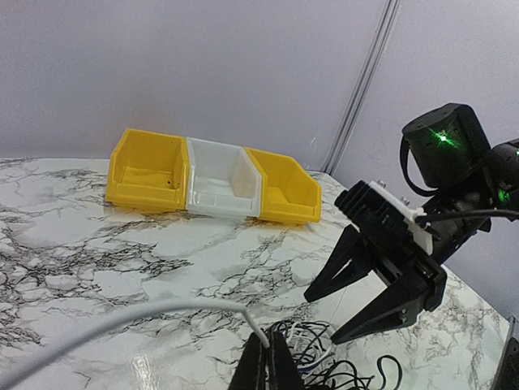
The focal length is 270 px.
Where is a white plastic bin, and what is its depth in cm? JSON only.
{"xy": [224, 186], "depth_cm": 55.4}
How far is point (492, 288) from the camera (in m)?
0.48
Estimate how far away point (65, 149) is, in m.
0.46
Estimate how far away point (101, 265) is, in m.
0.28
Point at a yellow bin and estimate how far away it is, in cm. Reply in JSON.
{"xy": [148, 172], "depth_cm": 50.3}
